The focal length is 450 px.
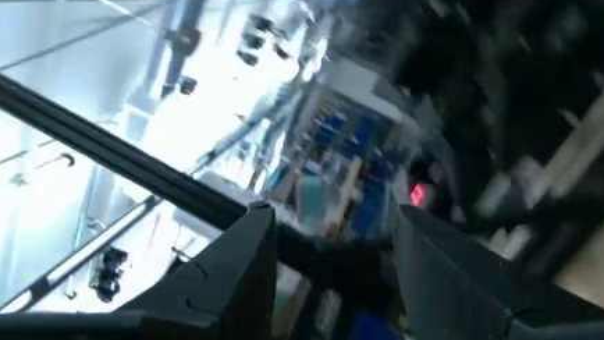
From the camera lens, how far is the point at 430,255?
3.24 inches

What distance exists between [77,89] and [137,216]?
1.08 metres

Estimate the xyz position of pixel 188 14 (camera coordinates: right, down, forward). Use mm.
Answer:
(-1064, -1452, 4117)

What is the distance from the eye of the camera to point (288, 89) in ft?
15.00

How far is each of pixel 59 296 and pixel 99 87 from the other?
1.78m

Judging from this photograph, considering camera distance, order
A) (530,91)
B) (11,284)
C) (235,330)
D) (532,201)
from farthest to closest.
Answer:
1. (11,284)
2. (532,201)
3. (530,91)
4. (235,330)

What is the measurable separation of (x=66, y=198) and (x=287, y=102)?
2221 mm

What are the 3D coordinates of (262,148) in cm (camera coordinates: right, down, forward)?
(-40.7, -22.3, 458.0)

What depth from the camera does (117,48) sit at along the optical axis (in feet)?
11.66

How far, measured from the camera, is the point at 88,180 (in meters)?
3.92

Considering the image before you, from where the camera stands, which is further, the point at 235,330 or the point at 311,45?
the point at 311,45

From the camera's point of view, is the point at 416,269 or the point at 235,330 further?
the point at 416,269

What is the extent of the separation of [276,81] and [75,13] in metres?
2.03

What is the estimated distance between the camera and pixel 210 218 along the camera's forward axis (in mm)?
563

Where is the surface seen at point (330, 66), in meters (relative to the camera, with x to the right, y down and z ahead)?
(0.287, -1.058, 4.554)

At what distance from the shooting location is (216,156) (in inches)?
176.38

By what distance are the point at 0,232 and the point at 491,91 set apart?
12.346 feet

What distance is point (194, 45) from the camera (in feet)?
13.69

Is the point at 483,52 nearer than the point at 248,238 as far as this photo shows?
No

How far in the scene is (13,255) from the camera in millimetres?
3443

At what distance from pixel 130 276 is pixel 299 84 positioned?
240.7 cm

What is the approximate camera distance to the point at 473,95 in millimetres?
322

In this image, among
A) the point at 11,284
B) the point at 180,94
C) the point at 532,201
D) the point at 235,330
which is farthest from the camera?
the point at 180,94
